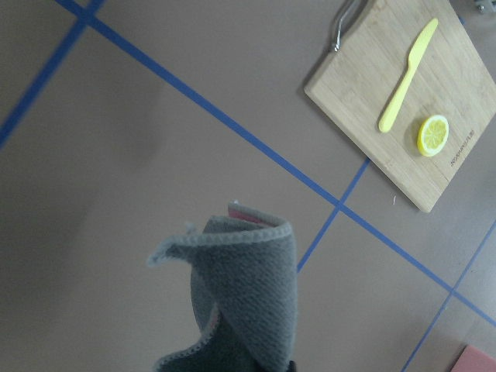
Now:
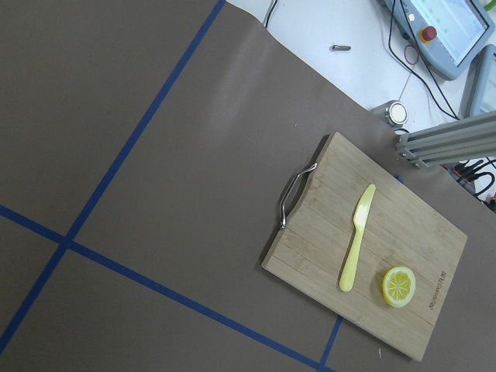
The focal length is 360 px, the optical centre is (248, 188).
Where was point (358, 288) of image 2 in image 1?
[394, 132]
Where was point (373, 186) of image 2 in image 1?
[435, 21]
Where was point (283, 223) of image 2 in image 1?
[336, 44]
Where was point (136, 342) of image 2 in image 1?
[167, 151]
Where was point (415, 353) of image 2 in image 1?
[426, 204]
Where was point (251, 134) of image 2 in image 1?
out of view
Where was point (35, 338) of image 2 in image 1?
[53, 128]
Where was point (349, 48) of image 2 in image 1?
out of view
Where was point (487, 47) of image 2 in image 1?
out of view
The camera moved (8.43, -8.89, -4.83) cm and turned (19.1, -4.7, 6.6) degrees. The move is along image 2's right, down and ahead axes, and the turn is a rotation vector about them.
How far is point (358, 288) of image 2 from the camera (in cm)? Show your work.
In image 1: (394, 132)
Lens distortion: small
Without the rotation = (394, 132) rotated by (-19.1, 4.7, -6.6) degrees = (428, 234)
Parallax in x = 428 - 358 = 70 px
Pixels from centre = 428 - 248 = 180 px
Depth = (focal length * move right - pixels from centre * move ahead) / parallax = (360 * 8.43 - 180 * (-4.83)) / 70 = (3034.8 - (-869.4)) / 70 = 3904.2 / 70 = 55.8 cm
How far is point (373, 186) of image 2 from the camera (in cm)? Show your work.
In image 1: (435, 21)
Lens distortion: small
Without the rotation = (435, 21) rotated by (-19.1, 4.7, -6.6) degrees = (440, 127)
Parallax in x = 440 - 373 = 67 px
Pixels from centre = 440 - 248 = 192 px
Depth = (focal length * move right - pixels from centre * move ahead) / parallax = (360 * 8.43 - 192 * (-4.83)) / 67 = (3034.8 - (-927.36)) / 67 = 3962.16 / 67 = 59.1 cm
